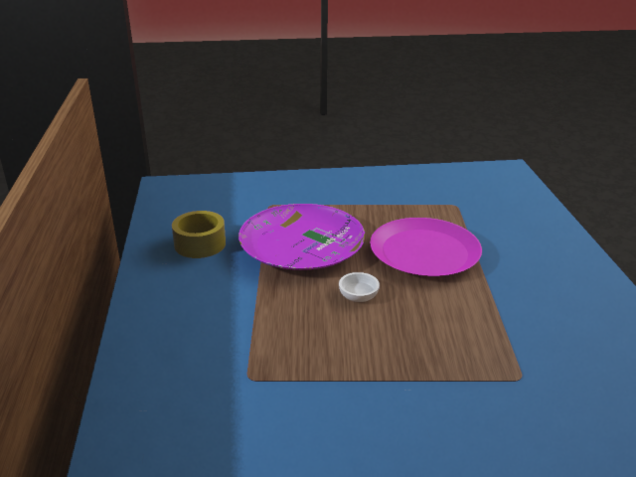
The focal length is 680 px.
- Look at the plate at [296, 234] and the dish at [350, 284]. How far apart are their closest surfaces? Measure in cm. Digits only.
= 3.3
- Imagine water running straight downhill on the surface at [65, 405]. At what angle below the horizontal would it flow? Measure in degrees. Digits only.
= 90
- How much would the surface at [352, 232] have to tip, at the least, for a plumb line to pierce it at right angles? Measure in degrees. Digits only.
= 27
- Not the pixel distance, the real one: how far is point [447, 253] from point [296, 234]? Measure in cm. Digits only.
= 29.5
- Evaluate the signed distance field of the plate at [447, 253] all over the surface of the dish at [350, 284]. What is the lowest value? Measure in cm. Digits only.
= 4.8
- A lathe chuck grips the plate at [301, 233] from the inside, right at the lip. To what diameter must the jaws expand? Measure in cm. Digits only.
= 23.6
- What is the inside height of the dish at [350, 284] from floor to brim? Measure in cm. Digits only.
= 1.6
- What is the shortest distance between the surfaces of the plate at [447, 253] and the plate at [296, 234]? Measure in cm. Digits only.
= 1.3
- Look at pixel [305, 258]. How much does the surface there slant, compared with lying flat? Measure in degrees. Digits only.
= 0
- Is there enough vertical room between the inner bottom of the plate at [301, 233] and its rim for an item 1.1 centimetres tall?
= Yes
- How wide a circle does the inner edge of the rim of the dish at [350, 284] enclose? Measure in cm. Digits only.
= 6.1
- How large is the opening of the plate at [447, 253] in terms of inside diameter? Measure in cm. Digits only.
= 20.3
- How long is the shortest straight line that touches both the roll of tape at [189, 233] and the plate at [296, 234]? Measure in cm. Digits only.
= 2.8
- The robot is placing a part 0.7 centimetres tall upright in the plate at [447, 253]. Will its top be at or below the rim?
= Yes
